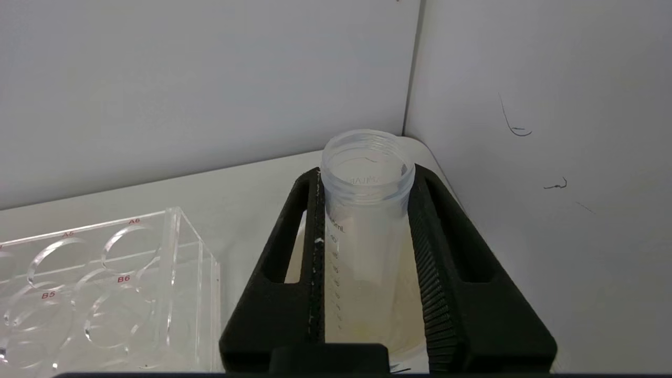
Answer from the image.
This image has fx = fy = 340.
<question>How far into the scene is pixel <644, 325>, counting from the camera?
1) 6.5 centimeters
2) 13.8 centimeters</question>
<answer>2</answer>
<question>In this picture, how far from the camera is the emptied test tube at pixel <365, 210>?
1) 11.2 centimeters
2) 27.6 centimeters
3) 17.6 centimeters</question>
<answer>1</answer>
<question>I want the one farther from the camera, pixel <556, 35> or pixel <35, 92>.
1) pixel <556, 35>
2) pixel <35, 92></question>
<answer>2</answer>
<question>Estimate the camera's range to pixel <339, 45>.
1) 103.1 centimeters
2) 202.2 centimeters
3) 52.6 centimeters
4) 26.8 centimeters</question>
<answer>4</answer>
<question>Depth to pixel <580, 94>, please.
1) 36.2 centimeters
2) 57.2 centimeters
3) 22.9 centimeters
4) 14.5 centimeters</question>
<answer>4</answer>
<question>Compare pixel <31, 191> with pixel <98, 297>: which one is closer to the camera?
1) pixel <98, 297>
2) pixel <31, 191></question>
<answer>1</answer>
